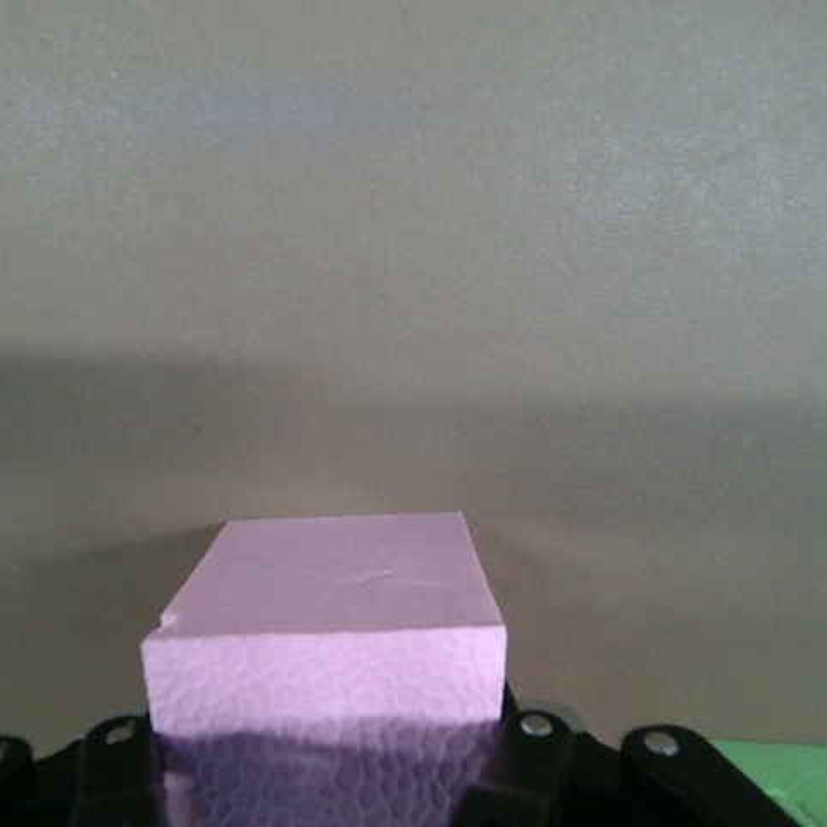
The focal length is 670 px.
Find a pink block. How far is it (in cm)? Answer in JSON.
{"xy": [328, 650], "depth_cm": 10.8}
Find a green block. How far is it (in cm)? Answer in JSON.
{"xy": [826, 784], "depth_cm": 17.4}
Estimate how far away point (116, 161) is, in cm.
15.7
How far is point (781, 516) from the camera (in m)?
0.174
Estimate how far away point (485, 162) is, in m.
0.157
